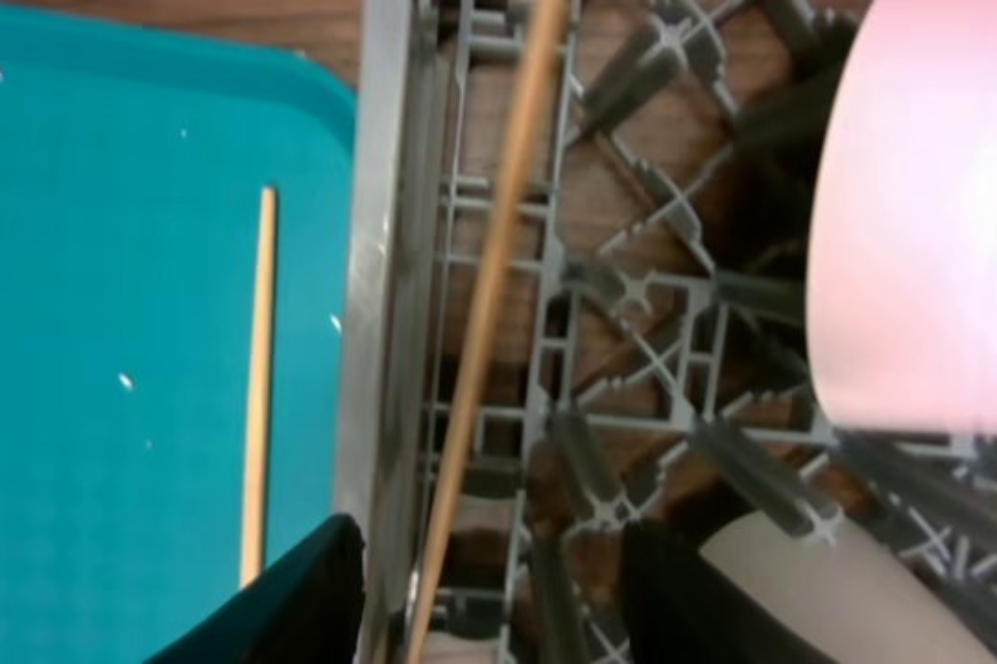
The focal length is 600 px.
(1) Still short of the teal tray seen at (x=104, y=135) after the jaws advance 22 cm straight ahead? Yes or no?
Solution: No
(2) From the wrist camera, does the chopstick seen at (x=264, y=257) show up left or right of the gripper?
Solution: Left for the chopstick seen at (x=264, y=257).
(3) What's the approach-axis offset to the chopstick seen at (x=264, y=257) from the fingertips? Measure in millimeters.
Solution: About 137 mm.
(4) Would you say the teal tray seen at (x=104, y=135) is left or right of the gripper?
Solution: Easy: left.
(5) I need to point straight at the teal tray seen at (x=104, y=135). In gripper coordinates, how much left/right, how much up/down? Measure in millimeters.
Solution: Move the gripper 140 mm left and 46 mm up.
